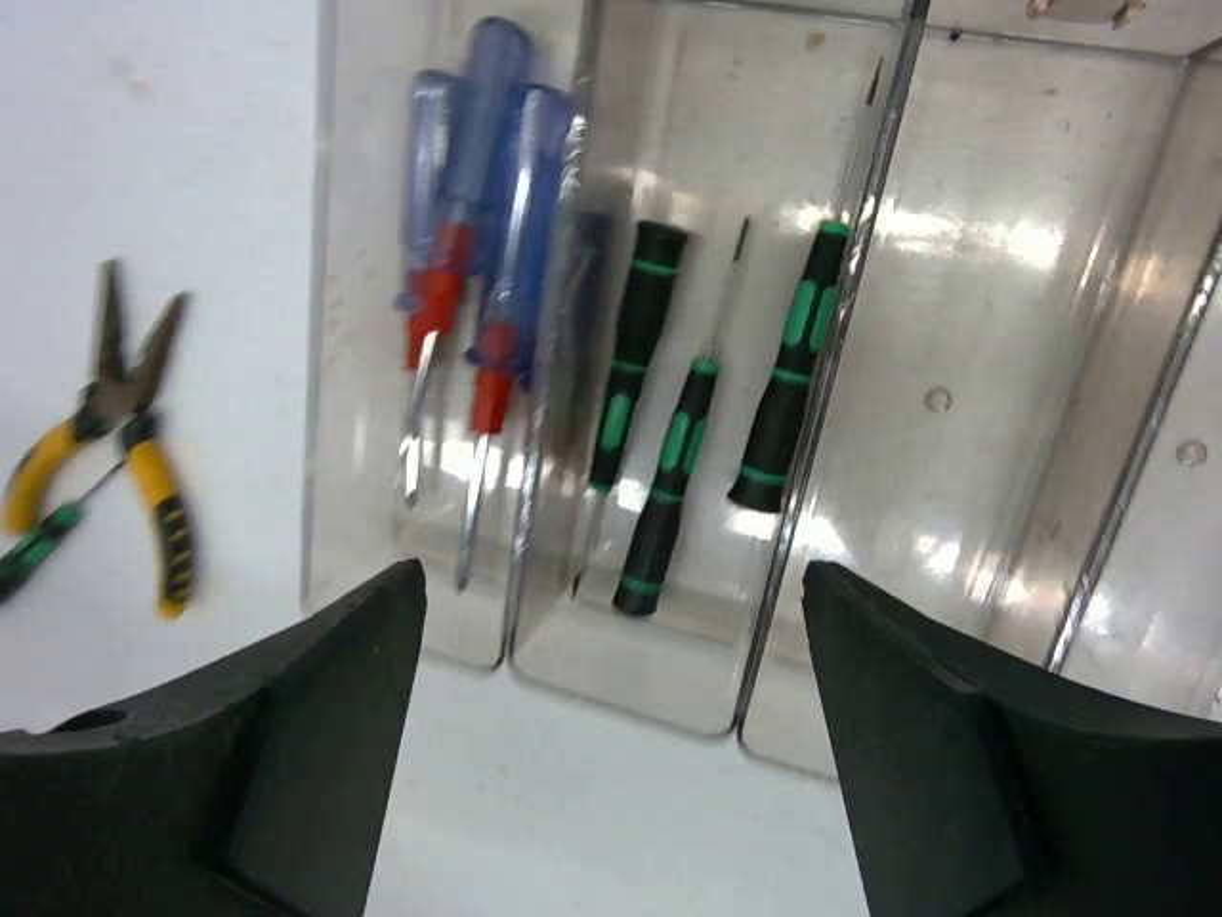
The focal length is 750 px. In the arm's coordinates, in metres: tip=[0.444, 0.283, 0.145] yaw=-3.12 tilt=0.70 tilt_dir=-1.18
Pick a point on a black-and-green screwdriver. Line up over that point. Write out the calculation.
Black-and-green screwdriver: pixel (659, 247)
Where the gripper would land: (726, 448)
Error right in the image ≈ -0.023 m
Error up in the image ≈ 0.075 m
Image right, in the arm's axes = (cos(yaw), sin(yaw)) = (cos(-3.12), sin(-3.12)) = (-1.000, -0.022)
Image up, in the arm's axes = (-sin(yaw), cos(yaw)) = (0.022, -1.000)
Move = error right × image right + error up × image up = -0.023 × (-1.000, -0.022) + 0.075 × (0.022, -1.000) = (0.025, -0.074) m
Goal = tip + move = (0.444, 0.283) + (0.025, -0.074) = (0.469, 0.209) m
Distance to move = √(0.025² + (-0.074)²) = 0.078 m
Already lined up (within 0.02 m)? 0.078 ≥ 0.02, so no
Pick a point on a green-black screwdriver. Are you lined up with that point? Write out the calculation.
Green-black screwdriver: pixel (35, 545)
Where the gripper would land: (726, 448)
Error right in the image ≈ -0.367 m
Error up in the image ≈ -0.067 m
Image right, in the arm's axes = (cos(yaw), sin(yaw)) = (cos(-3.12), sin(-3.12)) = (-1.000, -0.022)
Image up, in the arm's axes = (-sin(yaw), cos(yaw)) = (0.022, -1.000)
Move = error right × image right + error up × image up = -0.367 × (-1.000, -0.022) + (-0.067) × (0.022, -1.000) = (0.366, 0.075) m
Goal = tip + move = (0.444, 0.283) + (0.366, 0.075) = (0.810, 0.358) m
Distance to move = √(0.366² + 0.075²) = 0.374 m
Lined up (within 0.02 m)? 0.374 ≥ 0.02, so no
